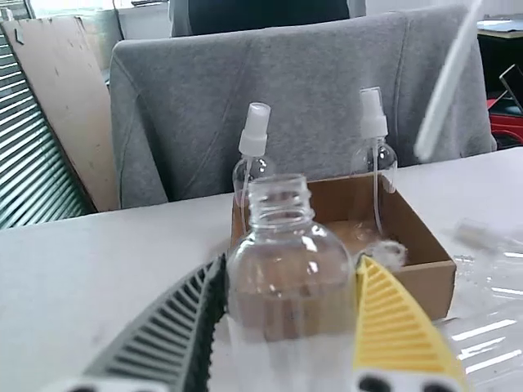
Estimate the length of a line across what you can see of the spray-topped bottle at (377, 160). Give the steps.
Physical span: about 4.2 cm
Edges: (352, 158), (397, 163)
Span in the image = sqrt((397 - 352)^2 + (163 - 158)^2) = 45 px
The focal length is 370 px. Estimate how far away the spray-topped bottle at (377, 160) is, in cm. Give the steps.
Depth = focal length * physical span / span in the image = 370 * 4.2 / 45 = 34.5 cm
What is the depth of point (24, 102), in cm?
103.4
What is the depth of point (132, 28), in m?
2.123
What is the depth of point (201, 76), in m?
0.458
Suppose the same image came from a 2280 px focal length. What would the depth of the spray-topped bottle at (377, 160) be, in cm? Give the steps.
Depth = focal length * physical span / span in the image = 2280 * 4.2 / 45 = 212.8 cm
